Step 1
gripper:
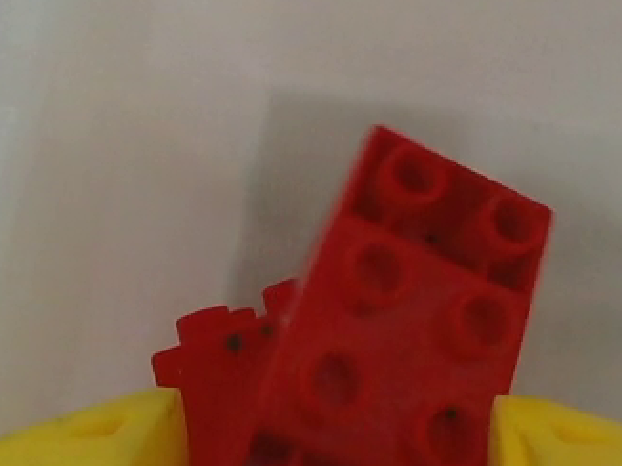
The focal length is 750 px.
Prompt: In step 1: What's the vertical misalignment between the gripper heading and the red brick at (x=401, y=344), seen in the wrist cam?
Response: 0.3 in up

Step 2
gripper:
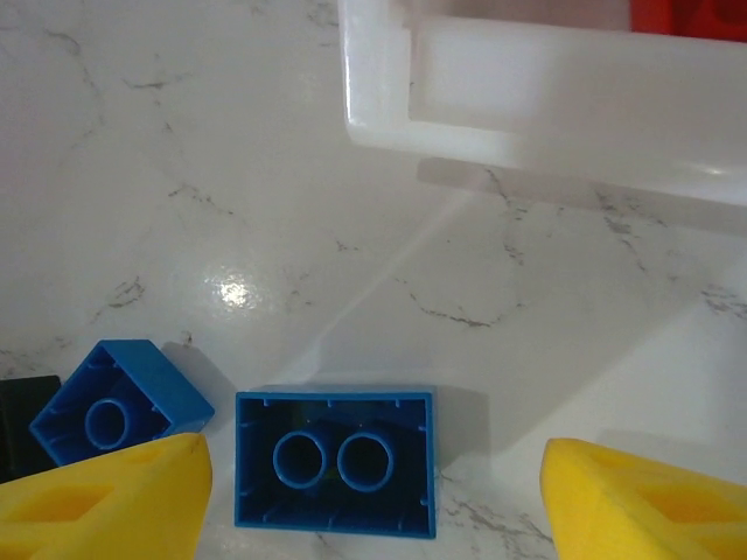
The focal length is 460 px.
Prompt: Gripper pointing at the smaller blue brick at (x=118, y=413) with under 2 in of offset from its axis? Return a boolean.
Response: False

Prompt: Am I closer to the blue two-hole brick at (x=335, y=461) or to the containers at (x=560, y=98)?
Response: The blue two-hole brick

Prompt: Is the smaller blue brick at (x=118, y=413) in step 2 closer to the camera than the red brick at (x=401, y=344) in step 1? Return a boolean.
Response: False

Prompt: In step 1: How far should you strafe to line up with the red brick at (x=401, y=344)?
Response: 0.3 in right

